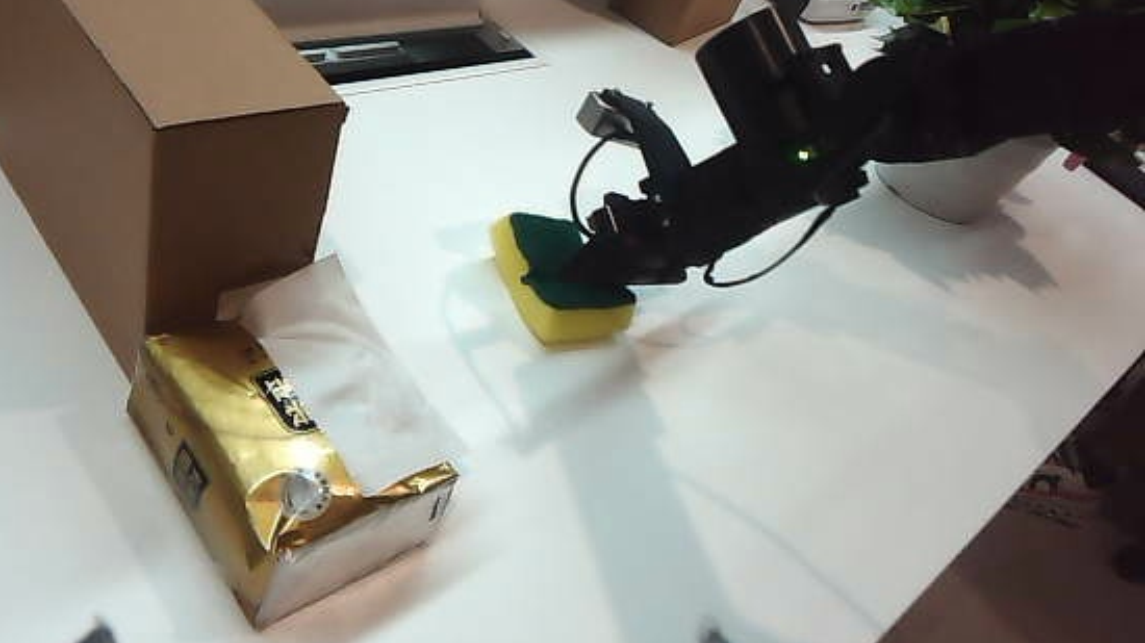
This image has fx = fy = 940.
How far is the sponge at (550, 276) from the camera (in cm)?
63.9
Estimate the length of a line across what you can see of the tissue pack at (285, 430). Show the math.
True size ~ 13.8 cm
Edge pixels: (224, 323), (367, 572)
Apparent size = sqrt((367 - 224)**2 + (572 - 323)**2) = 287 px
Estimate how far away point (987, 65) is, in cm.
45.8
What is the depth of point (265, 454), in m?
0.415
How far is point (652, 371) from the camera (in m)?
0.636
